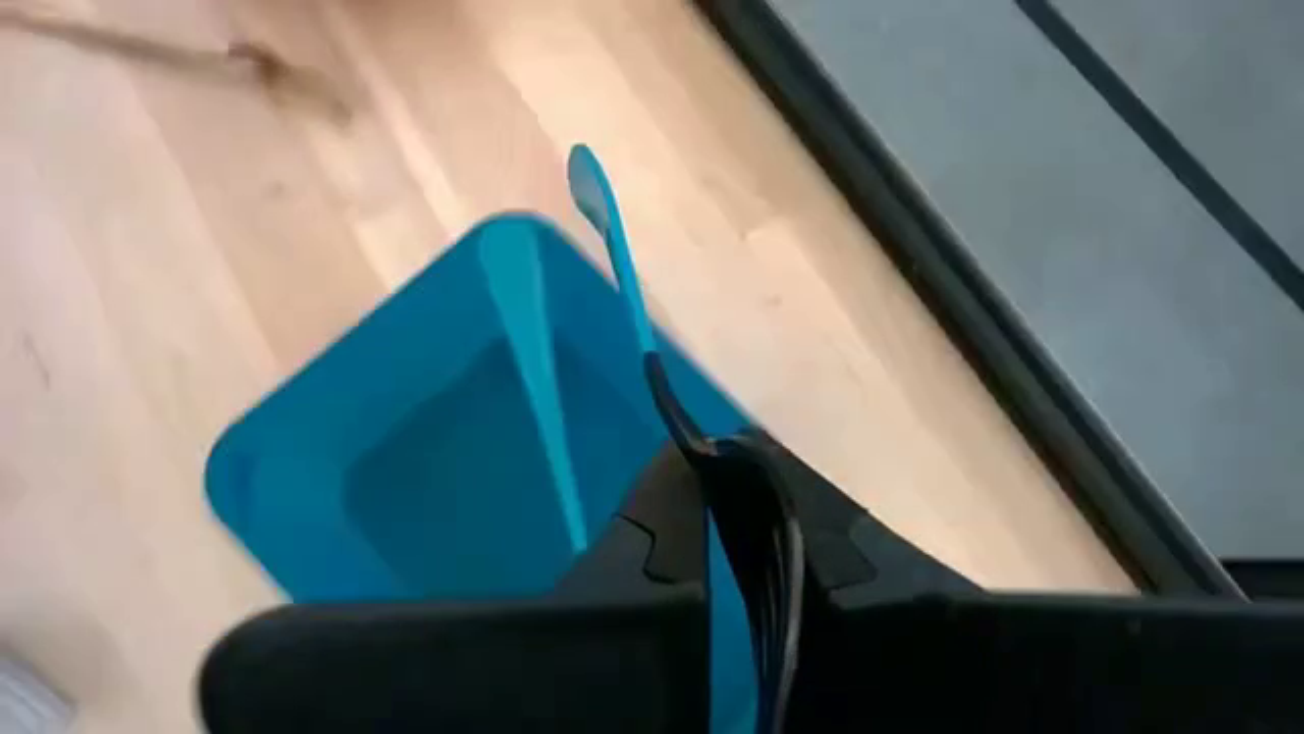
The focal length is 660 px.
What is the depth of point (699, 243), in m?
0.288
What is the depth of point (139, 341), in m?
0.252
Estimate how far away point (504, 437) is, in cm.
25.5
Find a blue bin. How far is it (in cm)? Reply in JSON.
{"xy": [422, 476], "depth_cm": 24.9}
